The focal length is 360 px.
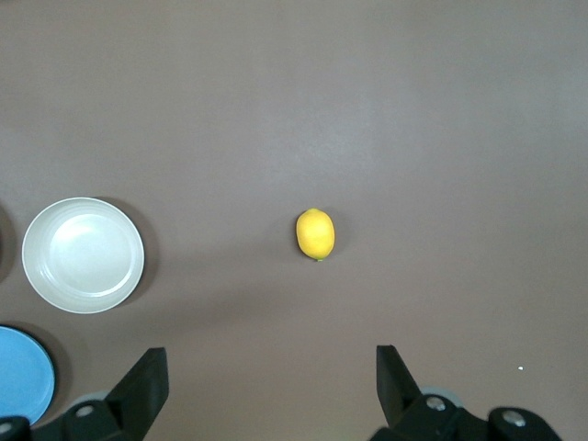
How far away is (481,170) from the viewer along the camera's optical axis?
64.7 cm

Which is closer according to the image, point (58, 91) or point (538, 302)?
point (58, 91)

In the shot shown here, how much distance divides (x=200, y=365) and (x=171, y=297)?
0.136 meters

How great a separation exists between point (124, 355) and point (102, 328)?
0.062 meters

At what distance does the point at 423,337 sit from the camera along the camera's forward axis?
2.184ft

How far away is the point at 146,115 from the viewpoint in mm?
603

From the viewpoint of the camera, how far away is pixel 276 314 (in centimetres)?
64.4

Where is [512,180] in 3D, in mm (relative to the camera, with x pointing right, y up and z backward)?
(399, 77, -652)

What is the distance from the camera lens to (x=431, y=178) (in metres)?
0.642

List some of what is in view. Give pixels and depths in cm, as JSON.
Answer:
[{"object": "lemon", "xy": [316, 232], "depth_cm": 58.3}]

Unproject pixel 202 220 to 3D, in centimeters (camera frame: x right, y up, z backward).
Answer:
(-16.4, 0.2, -62.3)

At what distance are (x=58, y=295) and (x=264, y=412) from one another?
1.375 ft

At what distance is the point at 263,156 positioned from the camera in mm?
621

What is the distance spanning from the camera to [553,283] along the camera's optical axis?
2.210ft

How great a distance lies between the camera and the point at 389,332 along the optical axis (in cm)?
66.1

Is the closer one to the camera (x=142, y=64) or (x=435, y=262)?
(x=142, y=64)

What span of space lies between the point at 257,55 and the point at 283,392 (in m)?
0.606
